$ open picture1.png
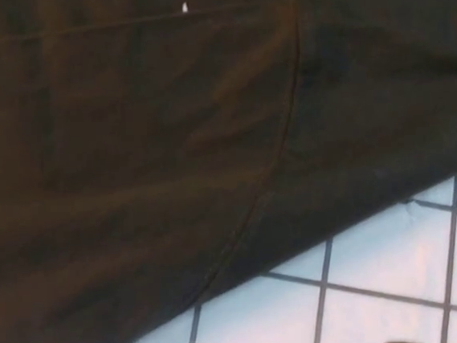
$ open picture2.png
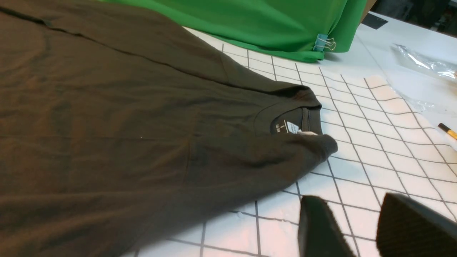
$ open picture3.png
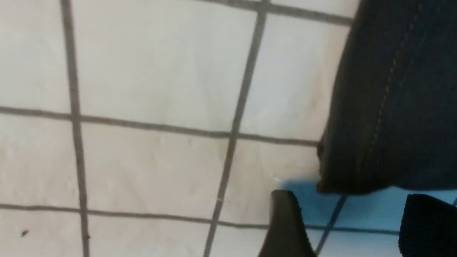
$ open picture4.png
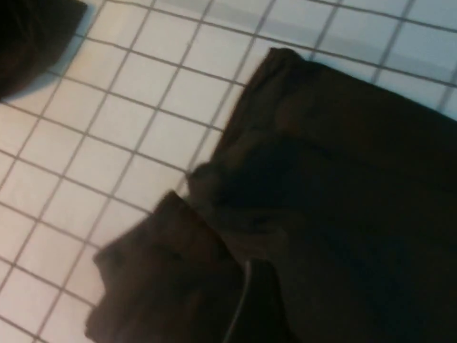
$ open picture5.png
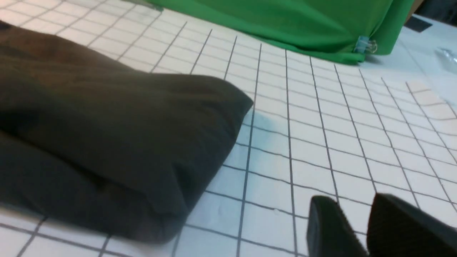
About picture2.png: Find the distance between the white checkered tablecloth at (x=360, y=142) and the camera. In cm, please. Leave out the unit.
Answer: 45.5
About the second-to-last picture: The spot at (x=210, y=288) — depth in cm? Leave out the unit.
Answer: 28.0
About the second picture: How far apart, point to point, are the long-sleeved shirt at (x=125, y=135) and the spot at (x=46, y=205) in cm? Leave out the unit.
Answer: 10.9
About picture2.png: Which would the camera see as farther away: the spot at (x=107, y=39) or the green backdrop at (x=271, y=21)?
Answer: green backdrop at (x=271, y=21)
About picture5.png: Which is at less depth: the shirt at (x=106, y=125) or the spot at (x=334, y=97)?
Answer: shirt at (x=106, y=125)
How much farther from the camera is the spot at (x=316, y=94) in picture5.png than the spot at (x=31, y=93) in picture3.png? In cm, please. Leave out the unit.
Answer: 41.3
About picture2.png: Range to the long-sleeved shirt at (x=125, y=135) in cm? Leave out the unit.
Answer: 33.8
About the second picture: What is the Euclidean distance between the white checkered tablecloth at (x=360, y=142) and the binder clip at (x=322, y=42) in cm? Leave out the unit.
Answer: 26.6
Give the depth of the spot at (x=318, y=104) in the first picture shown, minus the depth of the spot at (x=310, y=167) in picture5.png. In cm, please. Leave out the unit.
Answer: -4.9
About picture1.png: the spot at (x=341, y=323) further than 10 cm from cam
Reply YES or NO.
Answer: YES
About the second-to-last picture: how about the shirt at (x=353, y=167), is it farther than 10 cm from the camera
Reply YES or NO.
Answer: YES
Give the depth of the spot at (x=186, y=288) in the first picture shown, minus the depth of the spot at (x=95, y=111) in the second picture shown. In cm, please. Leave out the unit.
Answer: -7.0
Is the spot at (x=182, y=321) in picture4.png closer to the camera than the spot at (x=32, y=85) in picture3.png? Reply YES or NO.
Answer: NO
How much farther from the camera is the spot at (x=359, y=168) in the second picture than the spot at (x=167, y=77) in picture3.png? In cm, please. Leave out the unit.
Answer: 30.8
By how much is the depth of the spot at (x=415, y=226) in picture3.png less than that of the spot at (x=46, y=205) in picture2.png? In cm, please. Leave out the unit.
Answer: 13.5
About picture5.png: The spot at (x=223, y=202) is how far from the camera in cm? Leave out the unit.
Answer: 29.3
